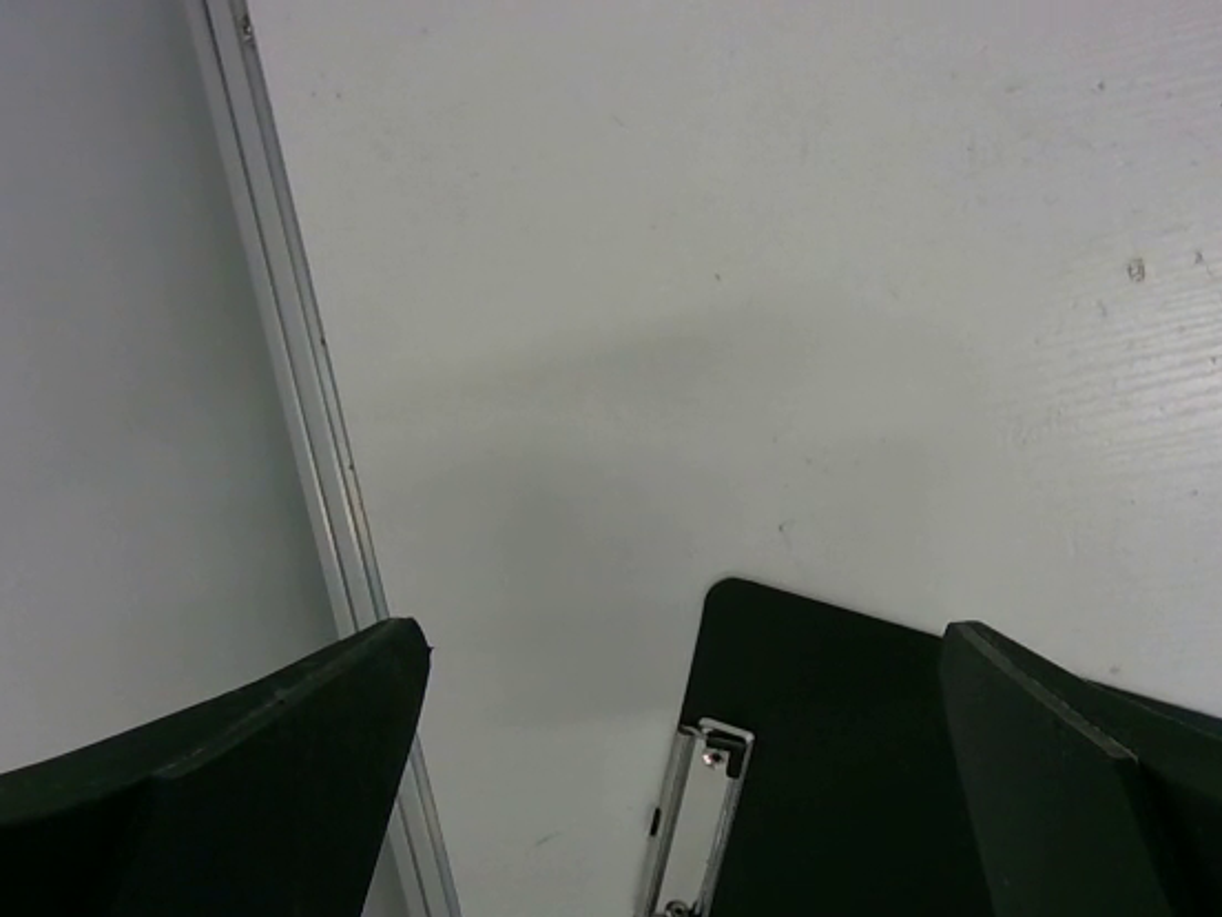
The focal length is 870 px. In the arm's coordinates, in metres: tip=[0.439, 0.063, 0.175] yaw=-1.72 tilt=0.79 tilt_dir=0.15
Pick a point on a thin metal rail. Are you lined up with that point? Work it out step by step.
Thin metal rail: pixel (335, 510)
Where the gripper would land if it went straight down: (833, 524)
Error right in the image ≈ -0.233 m
Error up in the image ≈ -0.004 m
Image right, in the arm's axes = (cos(yaw), sin(yaw)) = (cos(-1.72), sin(-1.72)) = (-0.149, -0.989)
Image up, in the arm's axes = (-sin(yaw), cos(yaw)) = (0.989, -0.149)
Move = error right × image right + error up × image up = -0.233 × (-0.149, -0.989) + (-0.004) × (0.989, -0.149) = (0.031, 0.231) m
New position = tip + move = (0.439, 0.063) + (0.031, 0.231) = (0.470, 0.294) m
Distance to move = √(0.031² + 0.231²) = 0.233 m
Lined up (within 0.02 m)? 0.233 ≥ 0.02, so no
